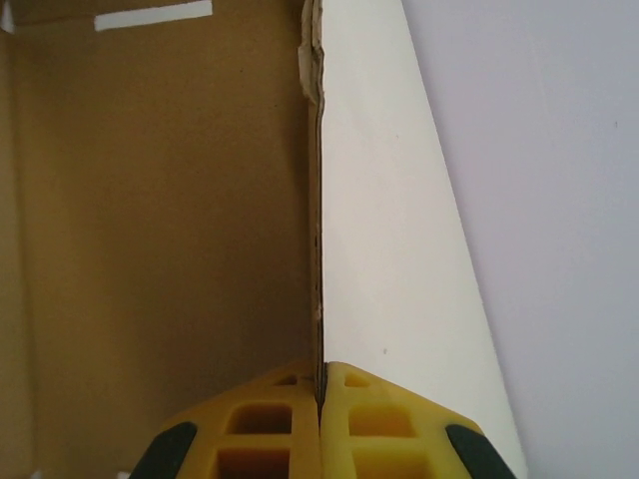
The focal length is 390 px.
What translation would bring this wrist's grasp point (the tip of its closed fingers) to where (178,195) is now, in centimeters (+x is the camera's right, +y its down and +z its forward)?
(-4.6, -4.9, 2.9)

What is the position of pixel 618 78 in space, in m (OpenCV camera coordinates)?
(0.278, -0.151, 0.362)

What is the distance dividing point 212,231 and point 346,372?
0.06 m

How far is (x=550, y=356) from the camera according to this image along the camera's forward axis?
0.50 m

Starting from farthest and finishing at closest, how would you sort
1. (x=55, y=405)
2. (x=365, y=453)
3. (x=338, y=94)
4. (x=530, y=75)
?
1. (x=530, y=75)
2. (x=338, y=94)
3. (x=55, y=405)
4. (x=365, y=453)

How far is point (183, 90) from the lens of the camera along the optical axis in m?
0.12

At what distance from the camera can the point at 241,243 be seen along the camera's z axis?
0.12 meters

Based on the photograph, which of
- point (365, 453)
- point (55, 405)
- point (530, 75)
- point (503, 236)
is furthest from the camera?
point (503, 236)

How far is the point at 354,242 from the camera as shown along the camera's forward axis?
31.1cm

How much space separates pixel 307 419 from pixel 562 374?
554 mm

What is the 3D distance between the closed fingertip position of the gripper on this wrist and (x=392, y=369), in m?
0.25

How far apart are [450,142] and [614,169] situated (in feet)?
0.56

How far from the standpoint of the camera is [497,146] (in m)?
0.45

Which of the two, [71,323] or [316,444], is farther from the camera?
[71,323]

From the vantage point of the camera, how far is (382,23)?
40.3cm

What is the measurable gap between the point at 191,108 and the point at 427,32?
1.367 feet

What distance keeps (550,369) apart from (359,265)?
1.197 feet

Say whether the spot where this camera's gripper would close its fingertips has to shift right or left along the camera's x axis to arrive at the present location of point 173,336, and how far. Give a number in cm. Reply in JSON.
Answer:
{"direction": "left", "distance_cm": 4.8}

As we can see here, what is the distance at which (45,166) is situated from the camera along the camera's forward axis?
0.402ft

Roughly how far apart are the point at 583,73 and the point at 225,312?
424 mm

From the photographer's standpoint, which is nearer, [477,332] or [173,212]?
[173,212]

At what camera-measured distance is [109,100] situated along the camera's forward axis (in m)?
0.12

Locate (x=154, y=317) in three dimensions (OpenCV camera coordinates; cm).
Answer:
(-5.3, 2.5, 12.2)

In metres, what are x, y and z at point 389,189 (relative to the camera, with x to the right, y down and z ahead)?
(0.064, -0.047, 0.365)

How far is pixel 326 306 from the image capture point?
0.28 meters

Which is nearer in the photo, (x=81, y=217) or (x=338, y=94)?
(x=81, y=217)

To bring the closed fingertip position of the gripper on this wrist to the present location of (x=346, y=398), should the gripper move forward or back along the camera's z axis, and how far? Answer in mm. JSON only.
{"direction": "back", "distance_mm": 21}
